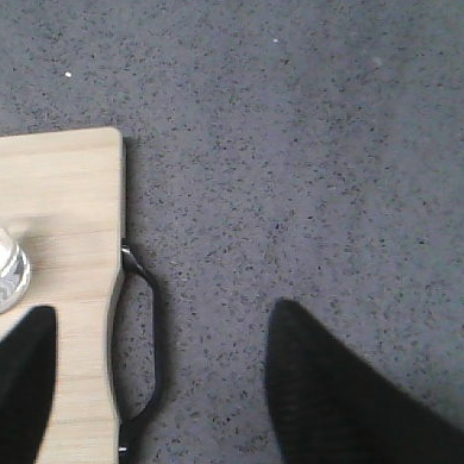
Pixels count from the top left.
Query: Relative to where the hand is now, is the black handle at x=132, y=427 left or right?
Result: Left
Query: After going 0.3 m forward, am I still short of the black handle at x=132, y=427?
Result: No
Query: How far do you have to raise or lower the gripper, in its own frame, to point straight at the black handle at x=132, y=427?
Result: Down by 0.128 m
